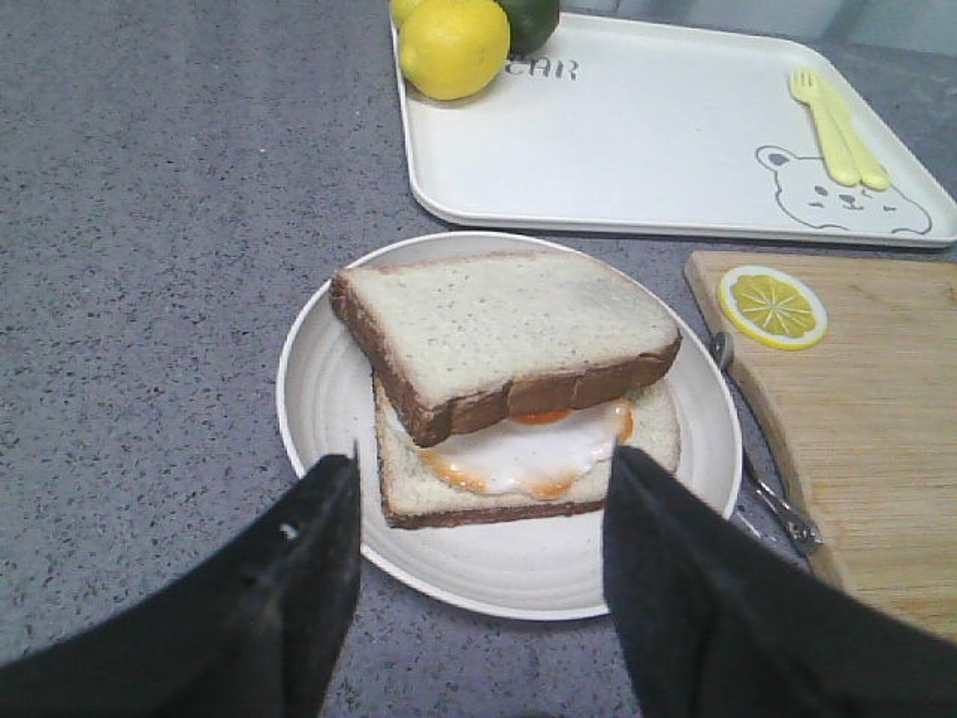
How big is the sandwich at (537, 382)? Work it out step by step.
Actual span ≈ 12.4 cm
Edge pixels: (375, 399), (667, 370)
Span in the image = √((667 − 375)² + (399 − 370)²) = 293 px
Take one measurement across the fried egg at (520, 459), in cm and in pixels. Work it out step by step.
Actual span ≈ 7.8 cm
Edge pixels: (437, 474), (615, 444)
Span in the image = √((615 − 437)² + (474 − 444)²) = 181 px
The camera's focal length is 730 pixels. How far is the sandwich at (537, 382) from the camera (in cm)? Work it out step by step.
Depth = focal length × actual span / span in the image = 730 × 12.4 / 293 = 30.9 cm
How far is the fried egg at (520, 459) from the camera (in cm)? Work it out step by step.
Depth = focal length × actual span / span in the image = 730 × 7.8 / 181 = 31.5 cm
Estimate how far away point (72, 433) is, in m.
0.294
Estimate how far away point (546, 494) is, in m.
0.292
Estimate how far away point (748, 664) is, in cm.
7.1
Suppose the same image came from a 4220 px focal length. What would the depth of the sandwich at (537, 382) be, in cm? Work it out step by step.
Depth = focal length × actual span / span in the image = 4220 × 12.4 / 293 = 178.6 cm
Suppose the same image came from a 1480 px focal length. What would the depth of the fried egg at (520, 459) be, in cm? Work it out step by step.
Depth = focal length × actual span / span in the image = 1480 × 7.8 / 181 = 63.8 cm
